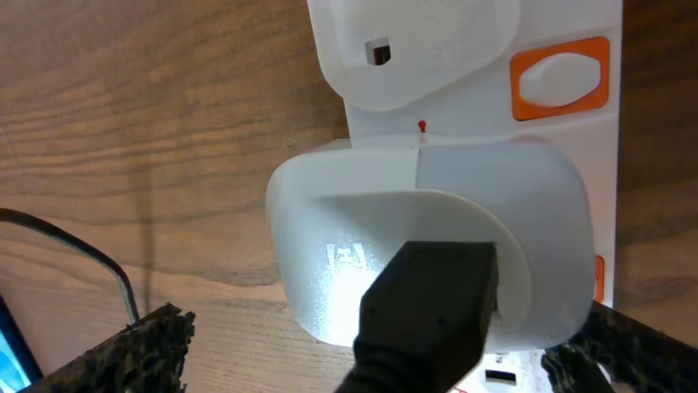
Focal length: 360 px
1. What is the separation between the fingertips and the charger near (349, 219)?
1.6 inches
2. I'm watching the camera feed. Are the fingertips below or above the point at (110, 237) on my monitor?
below
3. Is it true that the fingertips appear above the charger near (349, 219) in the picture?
no
